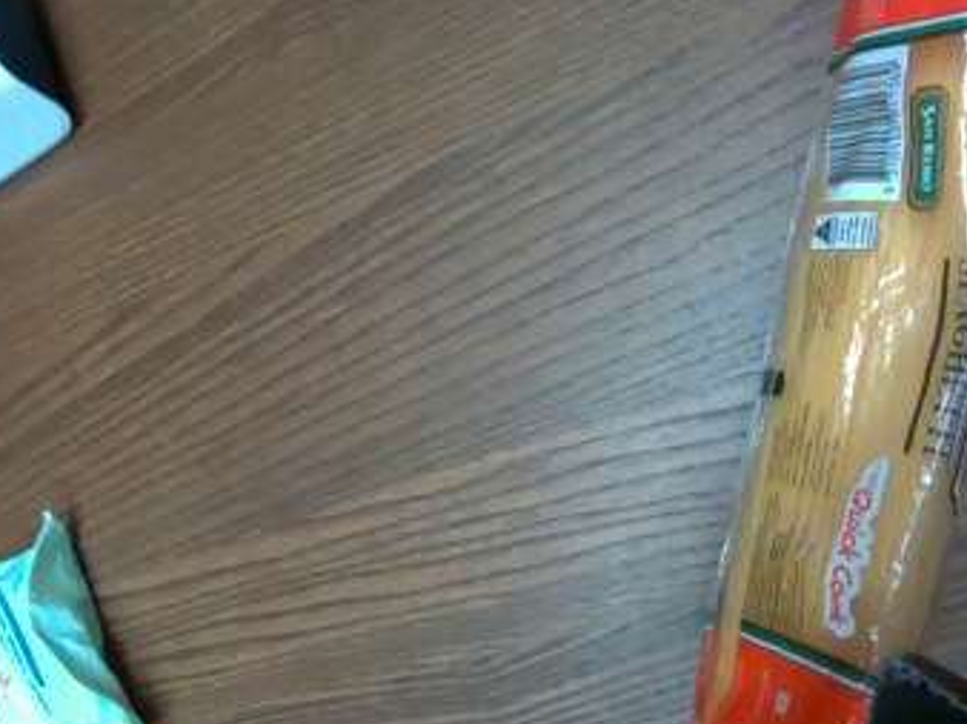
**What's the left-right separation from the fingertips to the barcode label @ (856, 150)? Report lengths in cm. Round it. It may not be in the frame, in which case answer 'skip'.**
13 centimeters right to line up with the barcode label @ (856, 150).

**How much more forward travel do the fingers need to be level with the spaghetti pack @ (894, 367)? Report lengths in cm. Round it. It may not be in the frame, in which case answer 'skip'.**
16 centimeters more.

